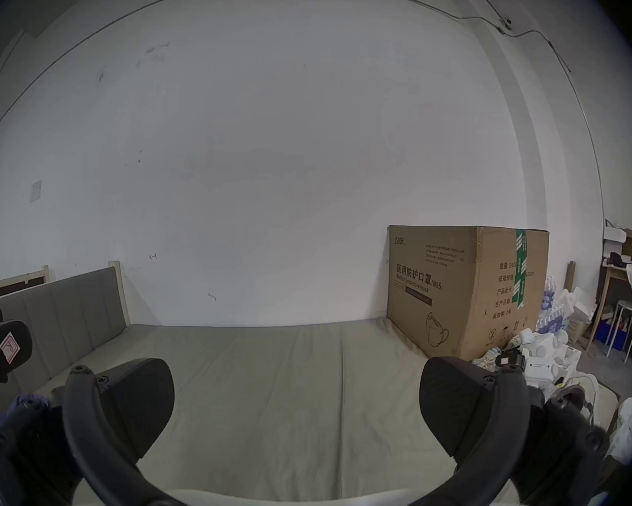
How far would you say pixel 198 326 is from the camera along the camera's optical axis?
1013 millimetres

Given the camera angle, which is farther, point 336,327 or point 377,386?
point 336,327

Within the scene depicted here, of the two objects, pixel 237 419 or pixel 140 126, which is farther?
pixel 140 126

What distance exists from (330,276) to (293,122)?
801mm

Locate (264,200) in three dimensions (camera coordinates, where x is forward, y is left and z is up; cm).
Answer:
(100.9, 24.4, 24.9)

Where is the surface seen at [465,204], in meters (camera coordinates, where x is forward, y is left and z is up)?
(1.160, -0.934, 0.299)

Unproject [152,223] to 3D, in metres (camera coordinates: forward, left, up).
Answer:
(0.933, 0.847, 0.162)

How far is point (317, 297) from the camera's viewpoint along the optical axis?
1.092 metres

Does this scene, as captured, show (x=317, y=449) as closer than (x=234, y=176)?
Yes

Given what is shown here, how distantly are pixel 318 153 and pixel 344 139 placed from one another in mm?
156

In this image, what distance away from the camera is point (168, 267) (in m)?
0.970

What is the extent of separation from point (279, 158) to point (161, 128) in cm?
70.7

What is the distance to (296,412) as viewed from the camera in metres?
0.491

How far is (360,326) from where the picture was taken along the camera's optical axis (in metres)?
1.043

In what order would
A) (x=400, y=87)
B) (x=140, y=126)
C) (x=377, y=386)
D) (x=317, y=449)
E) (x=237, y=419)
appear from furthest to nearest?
(x=400, y=87)
(x=140, y=126)
(x=377, y=386)
(x=237, y=419)
(x=317, y=449)

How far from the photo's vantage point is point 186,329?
0.966 m

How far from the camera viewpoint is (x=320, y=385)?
609mm

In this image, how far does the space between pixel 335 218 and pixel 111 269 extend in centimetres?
123.9

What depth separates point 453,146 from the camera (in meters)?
1.112

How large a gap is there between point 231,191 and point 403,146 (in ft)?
3.083

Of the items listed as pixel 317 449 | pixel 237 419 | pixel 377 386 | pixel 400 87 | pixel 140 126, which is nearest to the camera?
pixel 317 449

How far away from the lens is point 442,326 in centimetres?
67.1

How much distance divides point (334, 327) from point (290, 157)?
33.81 inches
